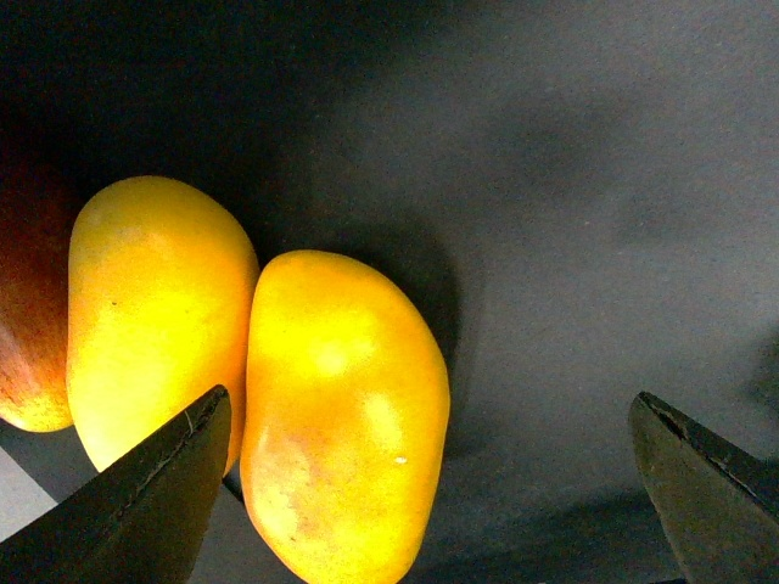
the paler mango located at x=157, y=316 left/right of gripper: left
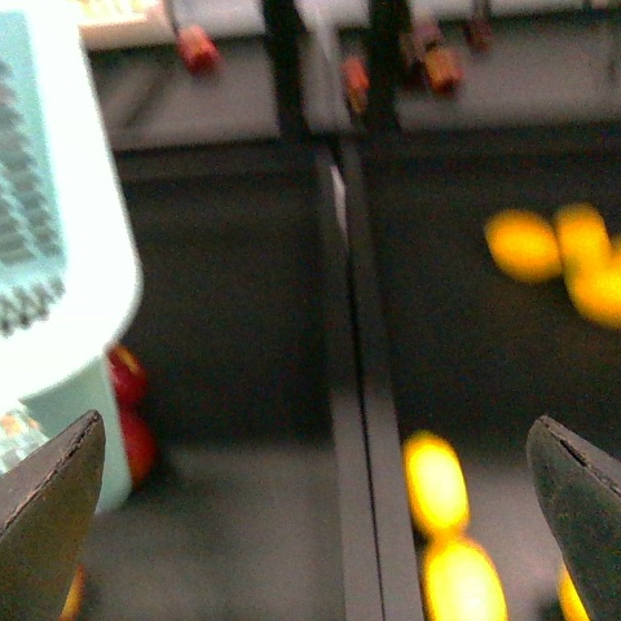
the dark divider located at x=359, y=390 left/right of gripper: right
